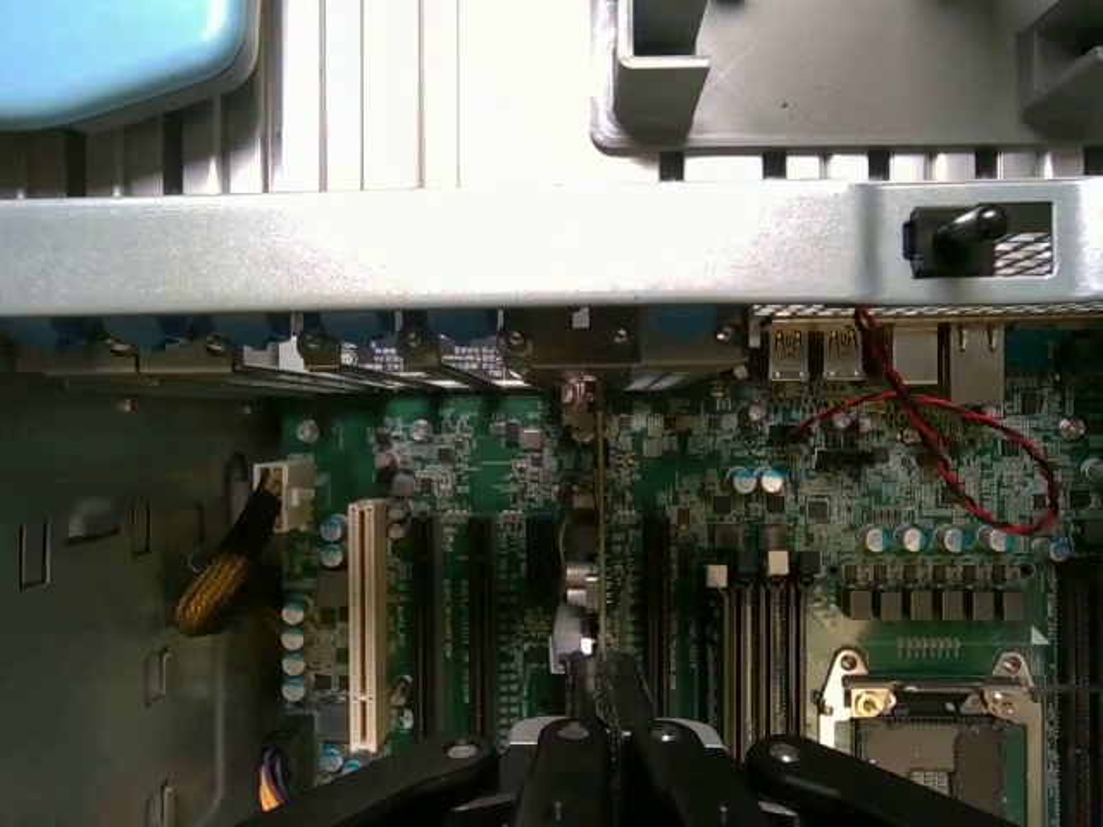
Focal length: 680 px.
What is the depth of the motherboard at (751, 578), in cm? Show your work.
Actual size ≈ 28.5 cm
Opposite edges: (285, 578), (1091, 578)
Size in pixels = 1091 - 285 = 806 px
Depth = focal length * actual size / size in pixels = 680 * 28.5 / 806 = 24.0 cm
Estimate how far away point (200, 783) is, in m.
0.21
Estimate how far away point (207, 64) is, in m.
0.23
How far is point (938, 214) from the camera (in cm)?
9.1
